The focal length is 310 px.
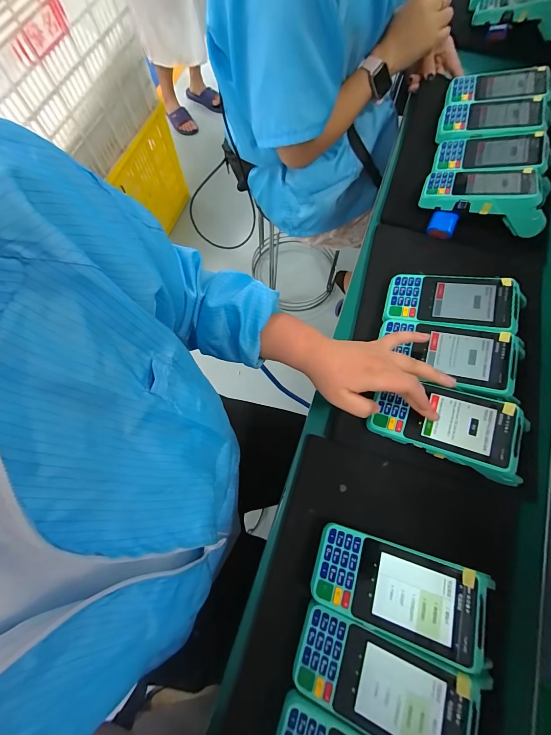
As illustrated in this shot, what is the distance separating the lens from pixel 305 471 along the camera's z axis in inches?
14.41

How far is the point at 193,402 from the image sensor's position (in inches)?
10.10

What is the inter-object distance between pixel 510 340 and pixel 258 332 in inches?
11.31

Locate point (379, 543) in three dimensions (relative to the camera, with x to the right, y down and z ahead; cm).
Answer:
(10.5, 17.7, 30.8)

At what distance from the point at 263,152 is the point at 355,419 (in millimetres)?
558

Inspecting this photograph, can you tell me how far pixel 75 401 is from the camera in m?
0.169

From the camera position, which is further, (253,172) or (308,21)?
(253,172)

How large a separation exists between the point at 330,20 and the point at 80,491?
0.599m

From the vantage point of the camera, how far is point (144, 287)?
21.8cm

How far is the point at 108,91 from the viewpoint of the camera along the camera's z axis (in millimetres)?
927

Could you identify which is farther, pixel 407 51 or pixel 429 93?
pixel 429 93

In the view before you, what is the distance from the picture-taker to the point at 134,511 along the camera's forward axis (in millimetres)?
189

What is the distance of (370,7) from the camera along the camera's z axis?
489 mm

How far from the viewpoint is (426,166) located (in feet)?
1.692

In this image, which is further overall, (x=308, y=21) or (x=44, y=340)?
(x=308, y=21)

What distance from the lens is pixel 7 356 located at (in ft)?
0.472

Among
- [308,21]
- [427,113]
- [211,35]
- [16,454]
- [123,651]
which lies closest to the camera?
[16,454]

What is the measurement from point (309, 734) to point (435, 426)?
303mm

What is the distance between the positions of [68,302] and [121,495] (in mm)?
116

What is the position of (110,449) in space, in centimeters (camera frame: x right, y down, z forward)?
(-9.9, 4.9, 18.3)

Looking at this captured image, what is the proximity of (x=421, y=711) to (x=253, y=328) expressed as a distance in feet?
1.225

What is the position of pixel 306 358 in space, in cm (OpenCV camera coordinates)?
(3.5, -1.0, 34.7)

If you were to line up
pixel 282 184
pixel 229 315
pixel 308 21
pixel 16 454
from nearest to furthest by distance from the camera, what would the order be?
pixel 16 454 < pixel 229 315 < pixel 308 21 < pixel 282 184
